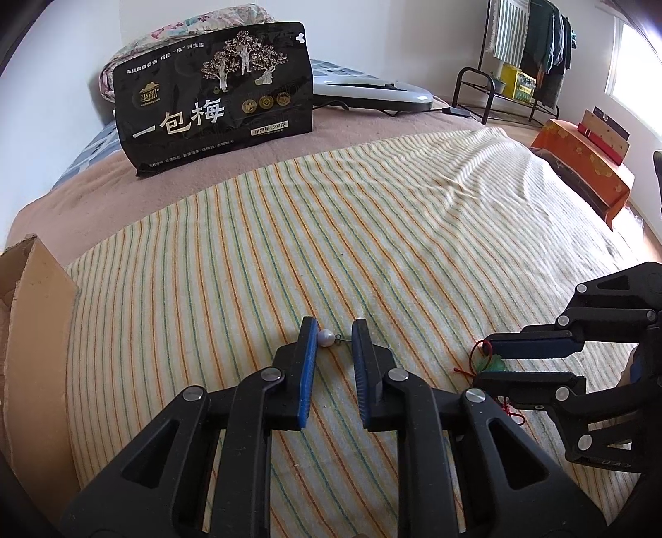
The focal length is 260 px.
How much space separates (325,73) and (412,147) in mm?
706

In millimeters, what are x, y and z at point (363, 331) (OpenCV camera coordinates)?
(13, 30, 107)

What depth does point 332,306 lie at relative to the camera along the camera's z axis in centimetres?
13.6

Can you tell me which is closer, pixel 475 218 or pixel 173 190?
pixel 475 218

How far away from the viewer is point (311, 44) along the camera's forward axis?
3.559 ft

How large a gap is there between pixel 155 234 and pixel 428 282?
20.5cm

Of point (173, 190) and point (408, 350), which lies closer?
point (408, 350)

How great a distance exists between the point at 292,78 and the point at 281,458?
33.3 cm

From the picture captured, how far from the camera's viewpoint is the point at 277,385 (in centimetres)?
7.3

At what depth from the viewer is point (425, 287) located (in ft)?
0.474

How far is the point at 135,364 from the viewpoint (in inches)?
4.10

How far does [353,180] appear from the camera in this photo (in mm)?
210

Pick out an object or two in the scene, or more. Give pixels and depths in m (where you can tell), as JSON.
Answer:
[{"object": "folded quilt", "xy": [186, 29]}, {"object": "orange box", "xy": [587, 165]}, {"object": "striped towel", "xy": [289, 231], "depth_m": 0.171}, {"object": "black snack bag", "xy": [215, 95], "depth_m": 0.217}, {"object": "white pearl earring", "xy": [325, 337], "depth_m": 0.119}, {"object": "pendant", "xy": [490, 364], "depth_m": 0.111}]

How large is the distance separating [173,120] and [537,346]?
36.1cm

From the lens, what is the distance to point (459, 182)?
21.9 centimetres

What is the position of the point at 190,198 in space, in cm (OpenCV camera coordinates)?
(-12.4, -5.5, 19.5)

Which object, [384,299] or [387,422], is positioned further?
[384,299]

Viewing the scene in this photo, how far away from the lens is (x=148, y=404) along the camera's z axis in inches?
3.60
